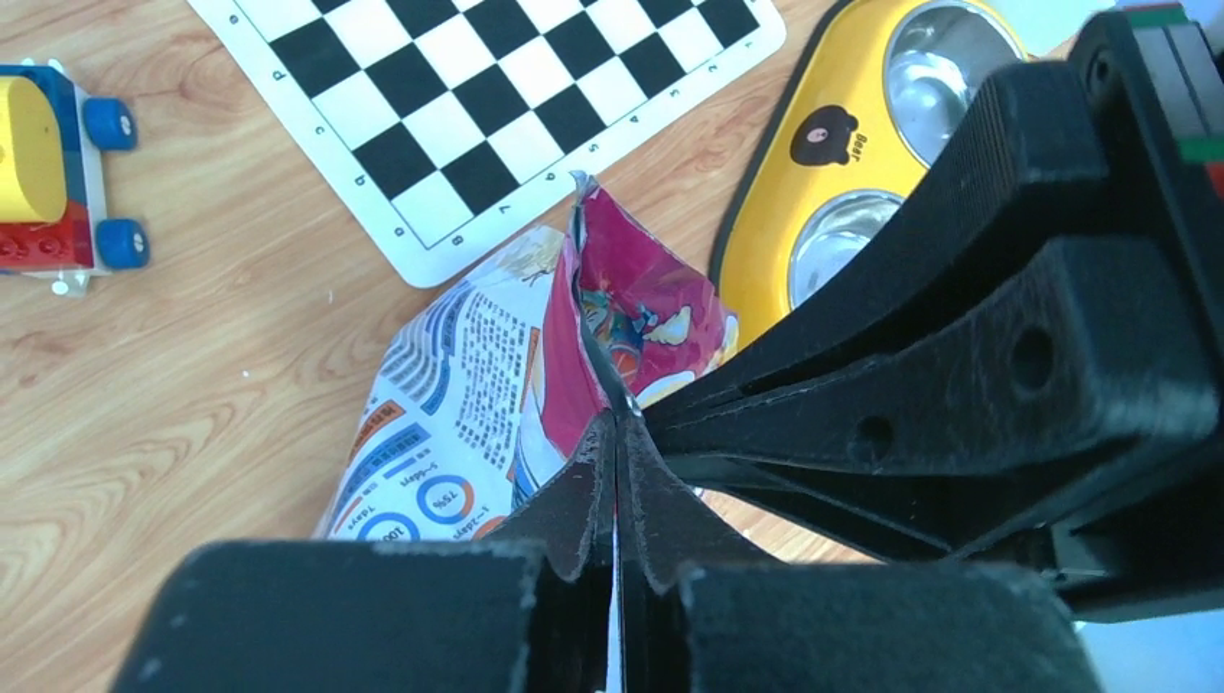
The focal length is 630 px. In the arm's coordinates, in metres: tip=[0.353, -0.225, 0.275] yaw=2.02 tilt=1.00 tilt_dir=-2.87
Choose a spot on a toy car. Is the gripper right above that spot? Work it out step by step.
Toy car: pixel (65, 246)
Going straight down, the gripper lands at: (511, 411)
Gap right in the picture ≈ -0.220 m
Gap up in the picture ≈ 0.077 m
Picture right, in the arm's axes = (cos(yaw), sin(yaw)) = (cos(2.02), sin(2.02)) = (-0.434, 0.901)
Picture up, in the arm's axes = (-sin(yaw), cos(yaw)) = (-0.901, -0.434)
Move = gap right · picture right + gap up · picture up = -0.220 · (-0.434, 0.901) + 0.077 · (-0.901, -0.434) = (0.026, -0.232) m
Target = tip + move = (0.353, -0.225) + (0.026, -0.232) = (0.379, -0.457) m
Length of the move = √(0.026² + (-0.232)²) = 0.233 m
Lined up (within 0.02 m)? 0.233 ≥ 0.02, so no
